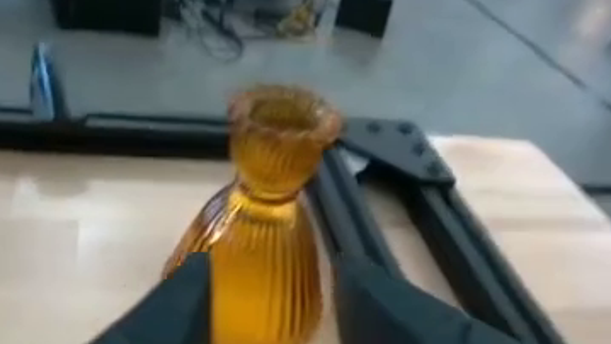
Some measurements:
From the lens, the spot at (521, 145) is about 0.407 meters away.
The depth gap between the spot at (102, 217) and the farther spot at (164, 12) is 2.374 meters.
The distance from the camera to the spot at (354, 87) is 2.451 meters.
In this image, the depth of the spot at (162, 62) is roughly 2.271 meters.
